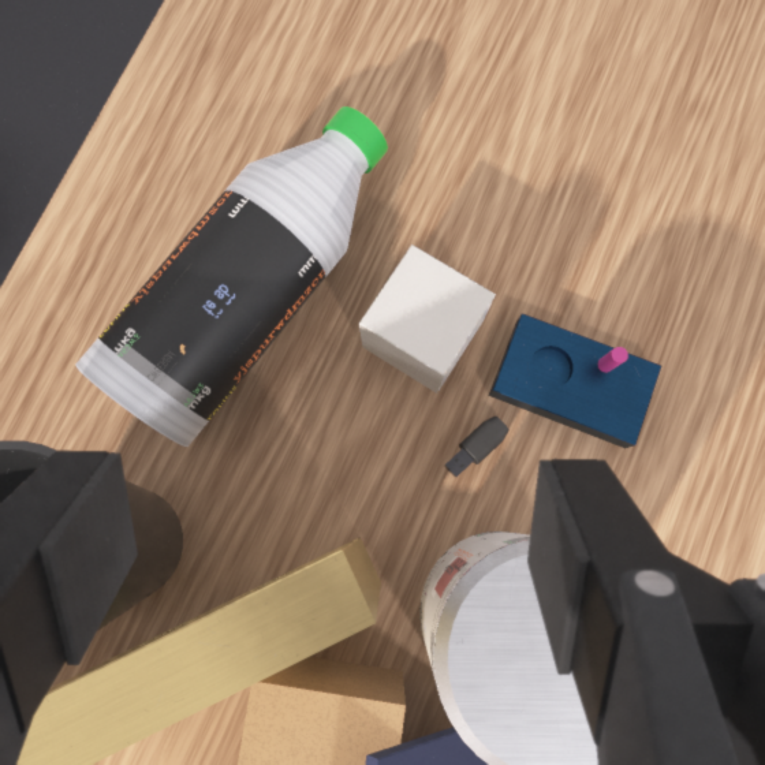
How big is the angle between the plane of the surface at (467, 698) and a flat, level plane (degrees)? 0
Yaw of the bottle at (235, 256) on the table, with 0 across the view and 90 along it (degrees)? 53
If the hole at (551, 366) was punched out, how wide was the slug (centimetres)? 2.1
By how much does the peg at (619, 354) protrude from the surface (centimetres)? 2.0
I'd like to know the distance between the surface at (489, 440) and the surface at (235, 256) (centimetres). 14.2
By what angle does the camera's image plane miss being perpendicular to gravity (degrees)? 11
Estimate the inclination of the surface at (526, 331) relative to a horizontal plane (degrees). 0
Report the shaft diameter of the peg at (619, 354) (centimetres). 0.7
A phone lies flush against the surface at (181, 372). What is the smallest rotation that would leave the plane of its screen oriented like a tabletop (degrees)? 33
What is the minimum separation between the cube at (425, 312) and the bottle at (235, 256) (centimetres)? 2.8
